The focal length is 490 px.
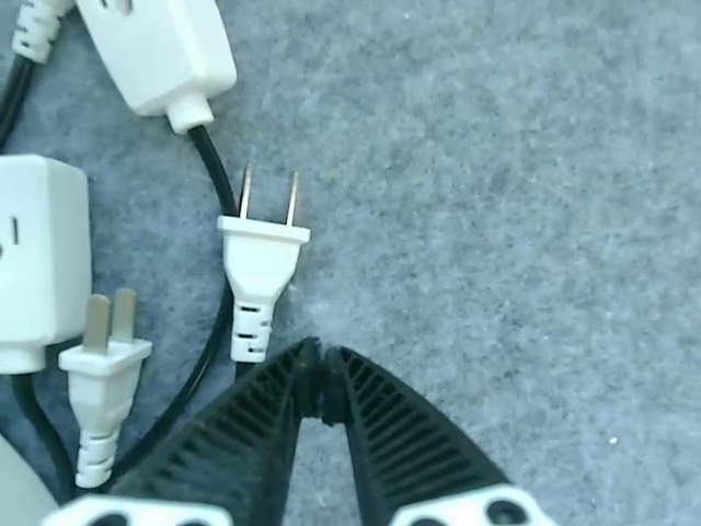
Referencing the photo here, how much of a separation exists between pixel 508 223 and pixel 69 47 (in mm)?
139

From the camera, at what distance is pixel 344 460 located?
13.9 centimetres

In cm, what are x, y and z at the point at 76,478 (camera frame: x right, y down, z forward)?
(-8.0, 6.0, 13.7)

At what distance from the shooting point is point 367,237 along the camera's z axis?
14.2cm

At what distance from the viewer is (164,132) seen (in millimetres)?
144

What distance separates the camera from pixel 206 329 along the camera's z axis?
141mm

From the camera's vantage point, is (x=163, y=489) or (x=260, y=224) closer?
(x=163, y=489)

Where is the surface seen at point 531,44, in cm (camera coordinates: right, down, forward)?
(4.8, -6.3, 14.2)

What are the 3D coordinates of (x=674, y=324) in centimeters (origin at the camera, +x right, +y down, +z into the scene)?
(8.7, 1.7, 13.9)

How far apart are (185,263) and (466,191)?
0.273ft

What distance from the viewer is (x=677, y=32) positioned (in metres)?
0.142

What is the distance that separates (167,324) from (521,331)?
0.101 metres

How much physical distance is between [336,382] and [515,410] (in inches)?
2.22

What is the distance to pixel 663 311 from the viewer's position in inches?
5.47

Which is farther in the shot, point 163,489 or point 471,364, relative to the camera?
point 471,364

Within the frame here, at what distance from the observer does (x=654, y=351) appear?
5.46 inches

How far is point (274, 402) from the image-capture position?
103 millimetres

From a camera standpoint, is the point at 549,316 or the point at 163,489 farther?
the point at 549,316

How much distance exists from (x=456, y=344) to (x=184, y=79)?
3.99 inches

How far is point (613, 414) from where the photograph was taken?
0.138m

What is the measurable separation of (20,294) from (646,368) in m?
0.167
